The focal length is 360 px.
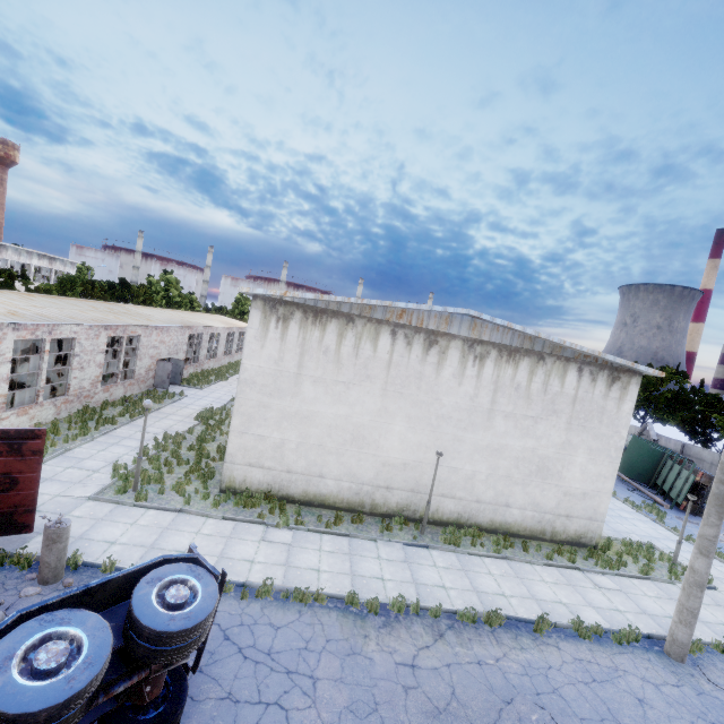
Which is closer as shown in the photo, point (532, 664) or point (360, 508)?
point (532, 664)

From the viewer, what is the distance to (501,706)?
783 cm

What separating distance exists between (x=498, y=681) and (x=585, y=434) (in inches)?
407

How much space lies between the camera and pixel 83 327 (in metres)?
19.1

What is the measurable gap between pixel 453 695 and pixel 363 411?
8721 mm

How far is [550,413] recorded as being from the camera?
49.8 feet

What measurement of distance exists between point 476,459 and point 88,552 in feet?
43.9

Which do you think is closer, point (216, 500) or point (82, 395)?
point (216, 500)

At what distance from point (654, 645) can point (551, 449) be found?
6601 millimetres

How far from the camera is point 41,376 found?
17.0 metres

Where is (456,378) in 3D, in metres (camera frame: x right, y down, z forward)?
(3.84, 0.67, 14.72)

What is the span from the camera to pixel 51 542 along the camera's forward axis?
28.0ft

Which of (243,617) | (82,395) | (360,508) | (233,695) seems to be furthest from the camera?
(82,395)

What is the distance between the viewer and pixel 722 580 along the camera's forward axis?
604 inches

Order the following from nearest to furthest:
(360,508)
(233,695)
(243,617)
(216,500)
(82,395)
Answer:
(233,695) < (243,617) < (216,500) < (360,508) < (82,395)

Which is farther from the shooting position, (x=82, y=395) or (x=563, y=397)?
(x=82, y=395)

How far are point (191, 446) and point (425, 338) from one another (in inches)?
495

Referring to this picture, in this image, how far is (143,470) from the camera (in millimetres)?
14555

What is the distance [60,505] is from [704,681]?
1937cm

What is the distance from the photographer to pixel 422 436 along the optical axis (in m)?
14.8

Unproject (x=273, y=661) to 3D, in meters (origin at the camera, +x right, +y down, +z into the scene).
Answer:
(-1.92, 6.48, 7.84)

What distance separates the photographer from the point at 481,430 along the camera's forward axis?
15.0 m

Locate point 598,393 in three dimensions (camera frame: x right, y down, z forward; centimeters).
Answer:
(998, 131, 1525)
